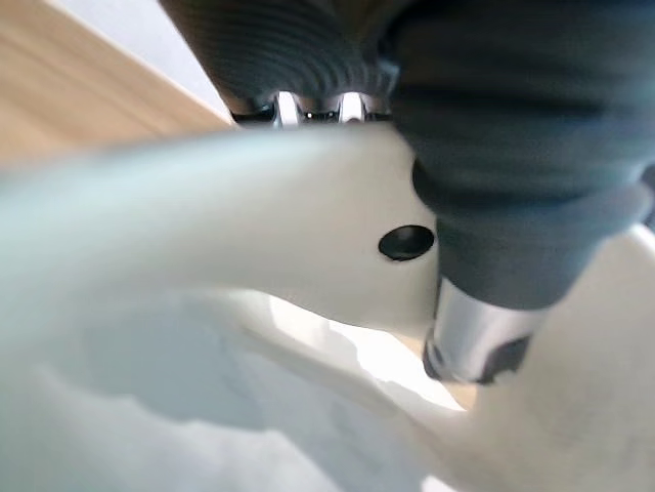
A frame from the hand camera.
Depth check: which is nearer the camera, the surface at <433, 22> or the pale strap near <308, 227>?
It looks like the surface at <433, 22> is nearer.
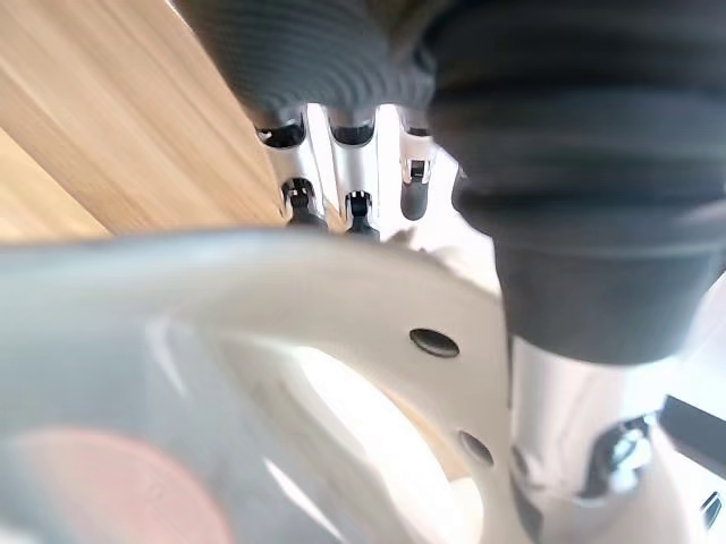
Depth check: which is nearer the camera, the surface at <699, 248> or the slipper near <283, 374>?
It looks like the surface at <699, 248> is nearer.
